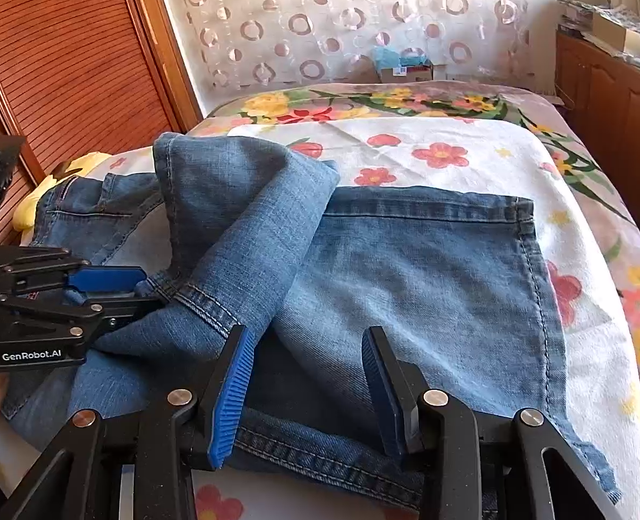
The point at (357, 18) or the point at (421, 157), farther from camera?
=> The point at (357, 18)
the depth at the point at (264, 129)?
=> 0.400m
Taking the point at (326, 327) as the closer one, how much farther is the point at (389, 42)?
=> 1.460m
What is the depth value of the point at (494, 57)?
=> 1.472m
